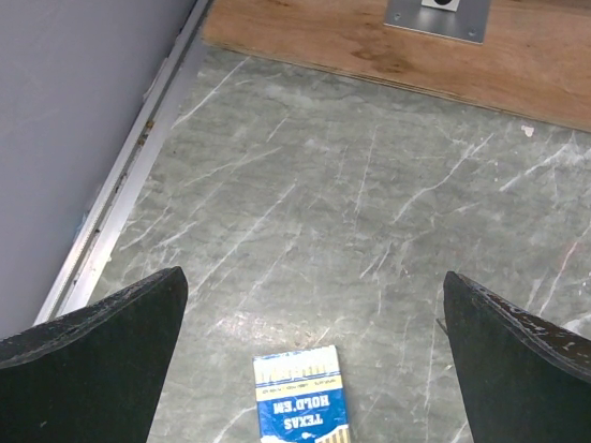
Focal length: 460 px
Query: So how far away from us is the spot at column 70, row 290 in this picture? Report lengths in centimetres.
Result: 42.1 cm
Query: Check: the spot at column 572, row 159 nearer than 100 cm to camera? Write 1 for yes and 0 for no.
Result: 1
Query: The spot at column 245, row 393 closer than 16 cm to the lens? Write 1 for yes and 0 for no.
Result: 0
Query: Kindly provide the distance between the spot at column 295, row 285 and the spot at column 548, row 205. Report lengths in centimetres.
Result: 23.5 cm
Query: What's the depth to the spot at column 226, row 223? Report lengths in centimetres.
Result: 41.4 cm
